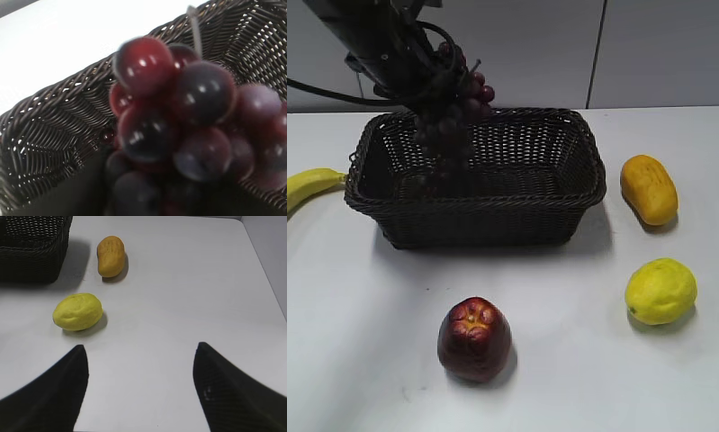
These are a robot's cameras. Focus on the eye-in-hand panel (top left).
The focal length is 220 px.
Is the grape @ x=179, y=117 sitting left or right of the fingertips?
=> The grape @ x=179, y=117? right.
